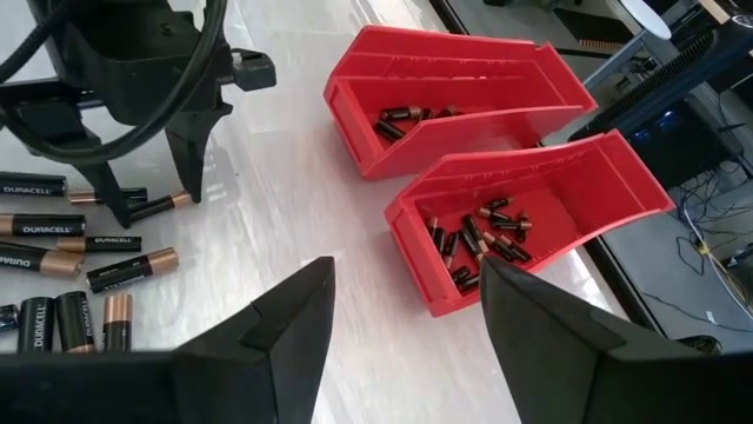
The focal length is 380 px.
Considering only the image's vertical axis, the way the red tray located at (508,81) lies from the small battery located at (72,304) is up.
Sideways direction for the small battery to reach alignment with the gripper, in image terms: right.
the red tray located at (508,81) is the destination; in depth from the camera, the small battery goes farther
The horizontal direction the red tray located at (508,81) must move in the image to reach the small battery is left.
